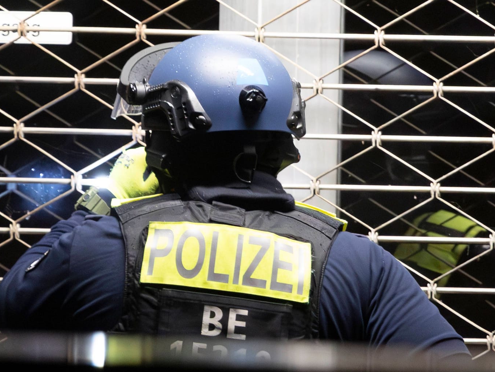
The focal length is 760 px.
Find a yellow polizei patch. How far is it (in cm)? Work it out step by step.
Position in the image: (227, 259)
Edges: (146, 248), (310, 271)
Span in the image = sqrt((310 - 146)^2 + (271 - 248)^2) = 166 px
Actual span ≈ 24.1 cm
Depth = focal length * actual span / span in the image = 760 * 24.1 / 166 = 110.3 cm
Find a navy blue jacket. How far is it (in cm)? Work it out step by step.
Position in the image: (98, 288)
Edges: (7, 274), (433, 306)
Span in the image = sqrt((433 - 7)^2 + (306 - 274)^2) = 427 px
Actual span ≈ 64.0 cm
Depth = focal length * actual span / span in the image = 760 * 64.0 / 427 = 113.9 cm
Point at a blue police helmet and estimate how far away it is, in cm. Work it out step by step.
Position in the image: (211, 88)
Edges: (119, 80), (300, 95)
Span in the image = sqrt((300 - 119)^2 + (95 - 80)^2) = 182 px
Actual span ≈ 28.8 cm
Depth = focal length * actual span / span in the image = 760 * 28.8 / 182 = 120.3 cm
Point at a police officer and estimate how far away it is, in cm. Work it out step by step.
Position in the image: (213, 224)
Edges: (90, 189), (462, 340)
Span in the image = sqrt((462 - 90)^2 + (340 - 189)^2) = 401 px
Actual span ≈ 60.5 cm
Depth = focal length * actual span / span in the image = 760 * 60.5 / 401 = 114.7 cm
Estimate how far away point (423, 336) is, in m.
1.10
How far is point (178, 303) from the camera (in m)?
1.11
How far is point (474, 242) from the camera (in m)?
1.57
